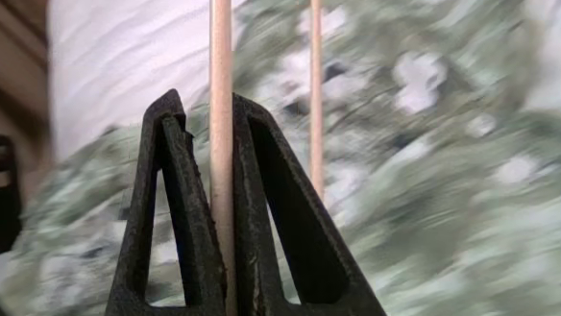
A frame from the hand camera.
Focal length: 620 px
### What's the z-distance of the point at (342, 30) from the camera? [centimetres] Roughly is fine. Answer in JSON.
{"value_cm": 51}

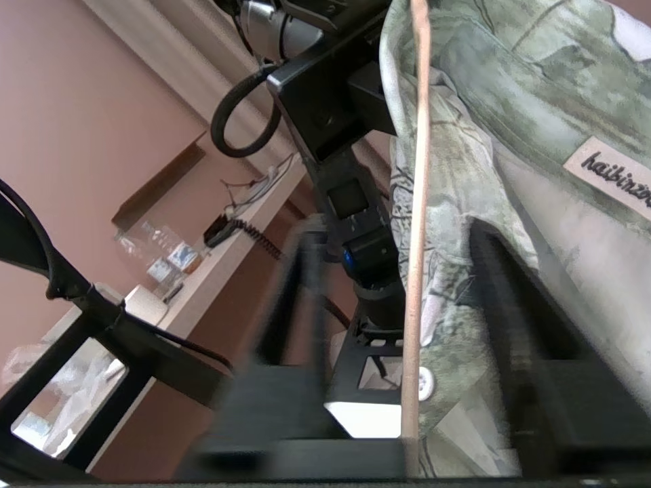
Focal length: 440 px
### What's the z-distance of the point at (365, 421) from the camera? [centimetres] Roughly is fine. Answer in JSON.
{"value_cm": 51}

